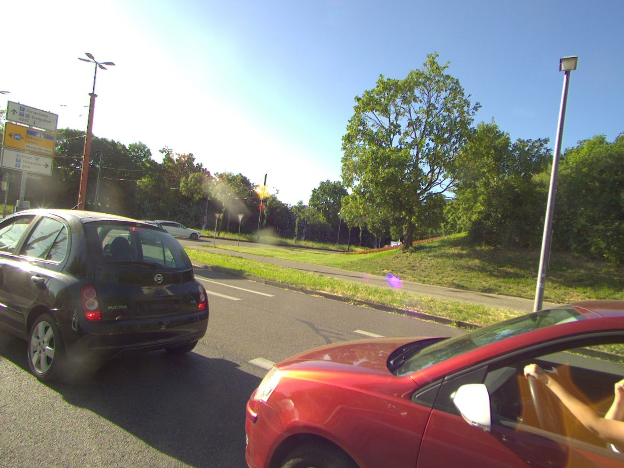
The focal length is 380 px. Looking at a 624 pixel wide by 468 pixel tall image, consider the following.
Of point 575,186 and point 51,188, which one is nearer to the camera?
point 575,186

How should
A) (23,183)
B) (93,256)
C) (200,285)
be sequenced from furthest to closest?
(23,183) > (200,285) > (93,256)

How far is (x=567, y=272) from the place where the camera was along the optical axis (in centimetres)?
1676

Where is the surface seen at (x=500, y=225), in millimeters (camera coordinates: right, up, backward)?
(10305, 448, -21039)

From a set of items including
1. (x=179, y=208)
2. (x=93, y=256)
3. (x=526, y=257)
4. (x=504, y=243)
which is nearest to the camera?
(x=93, y=256)

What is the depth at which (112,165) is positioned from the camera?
63.3 m

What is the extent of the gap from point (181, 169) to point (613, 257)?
70.0 meters

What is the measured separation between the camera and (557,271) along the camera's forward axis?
1695 cm

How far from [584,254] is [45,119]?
1093 inches

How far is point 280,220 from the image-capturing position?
263ft

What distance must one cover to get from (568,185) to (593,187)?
7.90ft

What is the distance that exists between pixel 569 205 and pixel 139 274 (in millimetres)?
21239

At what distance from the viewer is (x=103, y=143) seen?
65293 millimetres

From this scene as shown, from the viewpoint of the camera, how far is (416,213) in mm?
20661

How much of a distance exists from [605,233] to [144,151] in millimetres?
75601

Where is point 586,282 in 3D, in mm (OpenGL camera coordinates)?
(11157, -1916, -15605)

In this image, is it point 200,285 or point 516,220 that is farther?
point 516,220

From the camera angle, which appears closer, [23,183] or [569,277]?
[569,277]

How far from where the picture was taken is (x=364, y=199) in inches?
806

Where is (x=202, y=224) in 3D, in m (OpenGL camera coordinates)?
(-21.17, 1.79, -74.85)

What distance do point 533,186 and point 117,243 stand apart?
2409cm

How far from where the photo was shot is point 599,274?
16.2 meters

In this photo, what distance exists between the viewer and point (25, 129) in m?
20.0
